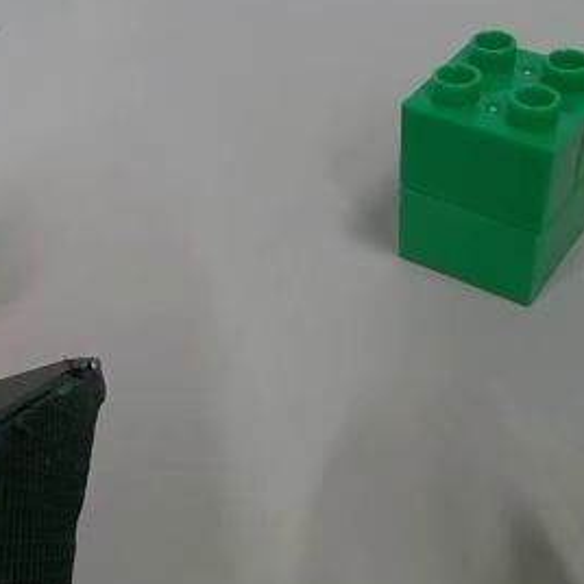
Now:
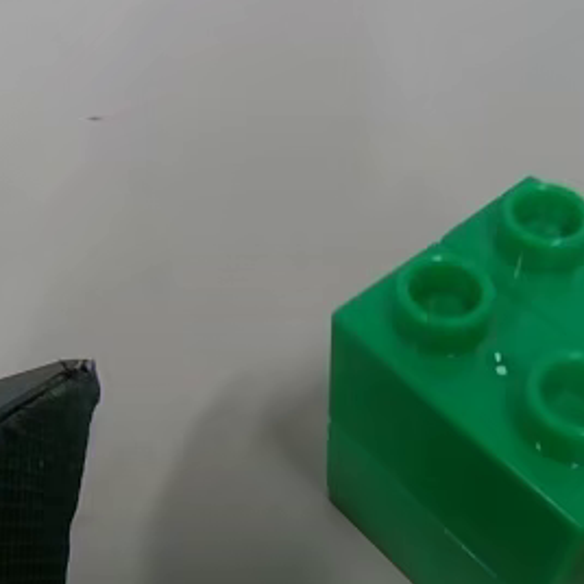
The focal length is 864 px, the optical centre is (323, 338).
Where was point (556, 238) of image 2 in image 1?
[501, 48]
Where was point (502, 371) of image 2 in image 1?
[493, 109]
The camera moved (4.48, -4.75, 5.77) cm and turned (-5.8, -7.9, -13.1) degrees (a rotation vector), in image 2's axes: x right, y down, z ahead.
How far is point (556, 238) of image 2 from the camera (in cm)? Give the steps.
Match in image 1: (501, 48)
Lens distortion: small
Corrected for the turn = (501, 48) rotated by (5.8, 7.9, 13.1) degrees = (717, -1)
Parallax in y = -1 - 238 = -239 px
Pixels from centre = -1 - 338 = -339 px
Depth = (focal length · move down - pixels from centre · move ahead) / parallax = (864 · (-4.75) - (-339) · 5.77) / (-239) = (-4104 - (-1956.03)) / (-239) = -2147.97 / (-239) = 9.0 cm
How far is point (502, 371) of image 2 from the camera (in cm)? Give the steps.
Match in image 1: (493, 109)
Lens distortion: small
Corrected for the turn = (493, 109) rotated by (5.8, 7.9, 13.1) degrees = (690, 64)
Parallax in y = 64 - 371 = -307 px
Pixels from centre = 64 - 338 = -274 px
Depth = (focal length · move down - pixels from centre · move ahead) / parallax = (864 · (-4.75) - (-274) · 5.77) / (-307) = (-4104 - (-1580.98)) / (-307) = -2523.02 / (-307) = 8.2 cm
